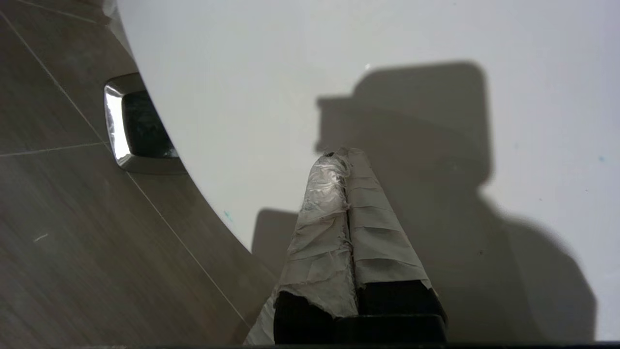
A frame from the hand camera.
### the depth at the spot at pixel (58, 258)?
423 millimeters

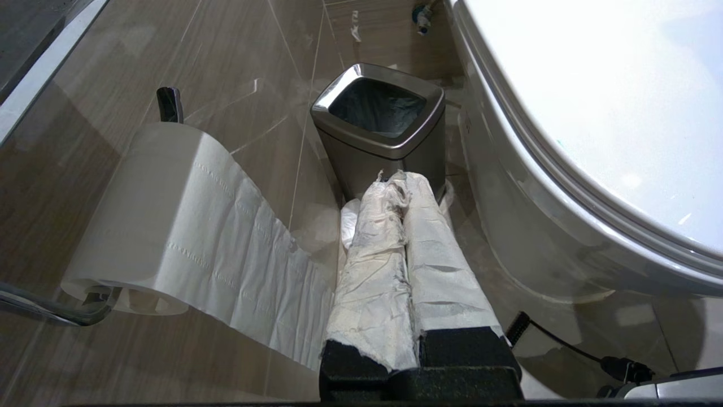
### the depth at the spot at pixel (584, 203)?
348 millimeters

